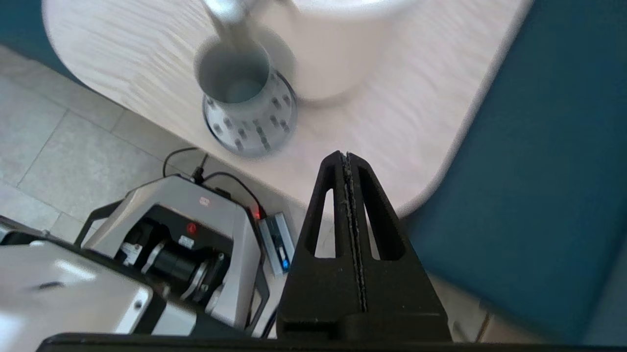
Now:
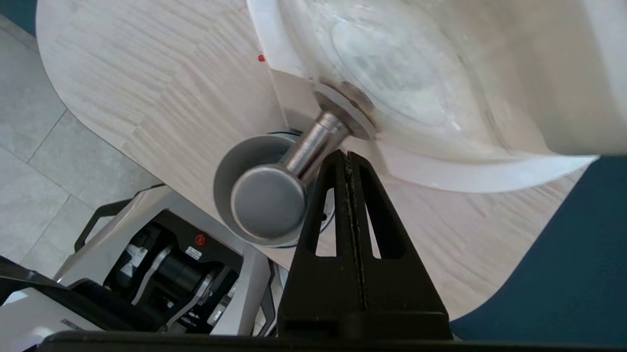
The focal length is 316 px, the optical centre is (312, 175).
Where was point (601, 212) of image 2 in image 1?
[534, 148]
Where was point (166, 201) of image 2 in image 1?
[156, 196]
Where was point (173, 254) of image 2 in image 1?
[166, 248]
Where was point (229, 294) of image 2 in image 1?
[224, 280]
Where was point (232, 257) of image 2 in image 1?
[223, 241]
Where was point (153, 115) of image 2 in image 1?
[143, 73]
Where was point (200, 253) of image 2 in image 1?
[192, 241]
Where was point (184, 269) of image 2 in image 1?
[178, 261]
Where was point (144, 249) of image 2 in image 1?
[138, 246]
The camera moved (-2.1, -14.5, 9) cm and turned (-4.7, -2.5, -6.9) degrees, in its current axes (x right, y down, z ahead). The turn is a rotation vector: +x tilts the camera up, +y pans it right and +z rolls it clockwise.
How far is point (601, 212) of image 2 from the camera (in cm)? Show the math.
Same point in image 1: (534, 148)
Lens distortion: too large to triangulate
Depth by eye: about 67.9 cm
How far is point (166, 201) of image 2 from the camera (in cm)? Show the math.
Same point in image 1: (156, 196)
Lens distortion: small
Without the rotation = (156, 196) rotated by (4.7, 2.5, 6.9) degrees = (173, 152)
Parallax in y = 152 - 201 = -49 px
Pixels from centre = 152 - 175 = -23 px
Depth = (focal length * move down - pixels from centre * move ahead) / parallax = (316 * (-14.5) - (-23) * 9) / (-49) = (-4582 - (-207)) / (-49) = -4375 / (-49) = 89.3 cm
